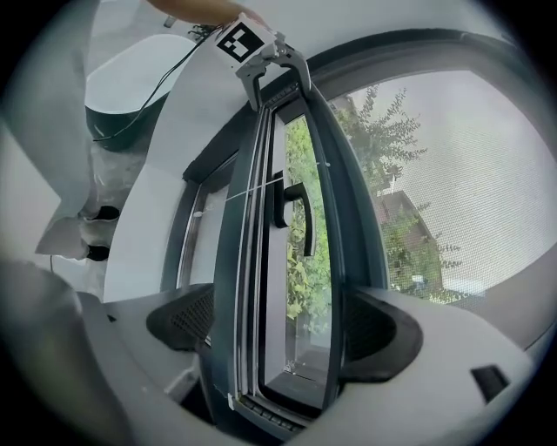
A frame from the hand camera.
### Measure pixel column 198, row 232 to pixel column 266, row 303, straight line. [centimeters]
67.7 cm

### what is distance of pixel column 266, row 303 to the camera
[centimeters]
16.2 cm

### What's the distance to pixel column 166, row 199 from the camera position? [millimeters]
618 mm

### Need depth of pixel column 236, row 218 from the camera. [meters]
0.208 m

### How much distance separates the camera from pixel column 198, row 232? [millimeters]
685 mm

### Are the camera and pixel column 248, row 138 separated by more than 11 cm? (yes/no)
yes

